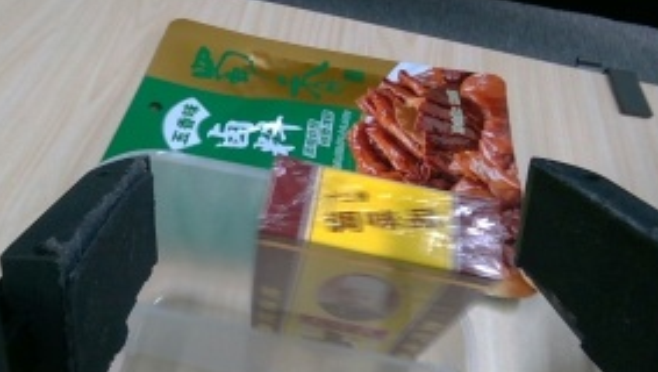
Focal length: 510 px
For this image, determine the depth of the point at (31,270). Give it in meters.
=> I'd estimate 0.061 m.
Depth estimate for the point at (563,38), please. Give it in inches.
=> 59.2 in or so.
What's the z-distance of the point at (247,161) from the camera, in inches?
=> The camera is 10.9 in from the point at (247,161).
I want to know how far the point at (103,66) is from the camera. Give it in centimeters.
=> Roughly 31.4 cm.
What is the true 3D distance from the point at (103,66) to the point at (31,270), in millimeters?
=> Close to 290 mm.
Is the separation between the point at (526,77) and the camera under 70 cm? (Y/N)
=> Y
